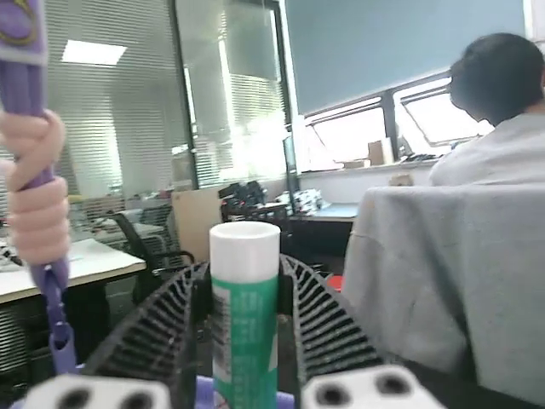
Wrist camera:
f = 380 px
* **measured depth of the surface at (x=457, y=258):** 62 centimeters
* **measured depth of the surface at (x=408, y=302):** 68 centimeters
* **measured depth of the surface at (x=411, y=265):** 68 centimeters
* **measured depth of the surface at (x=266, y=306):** 12 centimeters
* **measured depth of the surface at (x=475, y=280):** 58 centimeters
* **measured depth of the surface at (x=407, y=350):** 66 centimeters
